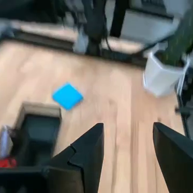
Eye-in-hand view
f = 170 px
- In the approach direction, what's the distance between the fingertips and the organizer at pixel <40, 136>? Tell me briefly.
- Estimated 312 millimetres.
- Q: in the gripper frame, how should the end effector translate to align with the organizer at pixel <40, 136>? Tell me briefly.
- You'd go 203 millimetres to the left and 204 millimetres down.
